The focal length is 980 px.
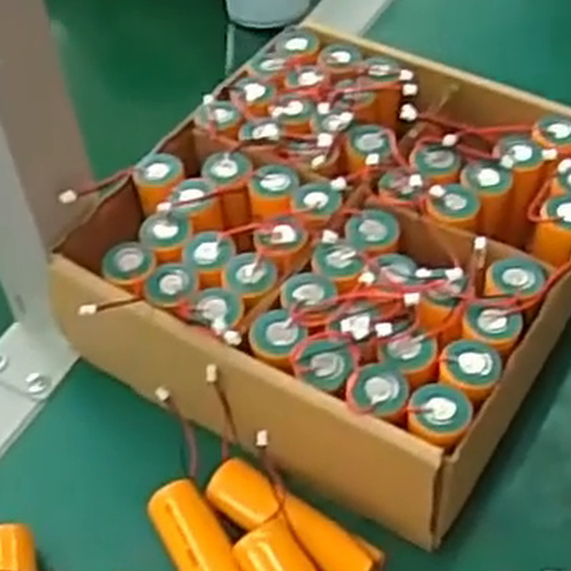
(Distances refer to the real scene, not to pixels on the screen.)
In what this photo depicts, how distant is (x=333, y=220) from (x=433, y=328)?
6.6 cm

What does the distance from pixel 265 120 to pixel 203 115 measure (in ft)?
0.10

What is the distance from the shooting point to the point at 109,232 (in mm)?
433

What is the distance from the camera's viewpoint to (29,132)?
37.2 cm

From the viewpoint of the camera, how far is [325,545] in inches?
14.38

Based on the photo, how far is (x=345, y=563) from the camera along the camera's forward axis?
364mm

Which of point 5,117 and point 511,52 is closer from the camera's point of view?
point 5,117

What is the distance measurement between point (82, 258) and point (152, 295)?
0.185 ft

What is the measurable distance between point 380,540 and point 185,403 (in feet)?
0.32

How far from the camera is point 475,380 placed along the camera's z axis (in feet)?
1.16

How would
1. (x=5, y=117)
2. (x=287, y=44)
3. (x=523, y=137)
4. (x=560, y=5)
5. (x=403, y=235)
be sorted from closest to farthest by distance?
(x=5, y=117) < (x=403, y=235) < (x=523, y=137) < (x=287, y=44) < (x=560, y=5)

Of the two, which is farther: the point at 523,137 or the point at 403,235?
the point at 523,137

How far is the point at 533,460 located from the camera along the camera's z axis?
41.1 cm

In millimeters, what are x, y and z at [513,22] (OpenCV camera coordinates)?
(171, -198, 727)

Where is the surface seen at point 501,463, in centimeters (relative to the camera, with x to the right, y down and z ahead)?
(9.0, 7.4, 41.1)

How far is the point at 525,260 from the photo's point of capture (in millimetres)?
384

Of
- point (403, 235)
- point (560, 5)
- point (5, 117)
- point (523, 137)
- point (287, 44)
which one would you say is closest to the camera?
point (5, 117)

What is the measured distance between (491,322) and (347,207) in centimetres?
8.2

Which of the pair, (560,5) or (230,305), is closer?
(230,305)

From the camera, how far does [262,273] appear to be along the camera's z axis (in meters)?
0.39

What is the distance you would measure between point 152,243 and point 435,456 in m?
0.15

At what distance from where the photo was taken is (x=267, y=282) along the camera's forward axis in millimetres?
389

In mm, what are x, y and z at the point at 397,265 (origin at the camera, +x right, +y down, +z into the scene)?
(44, -8, 386)
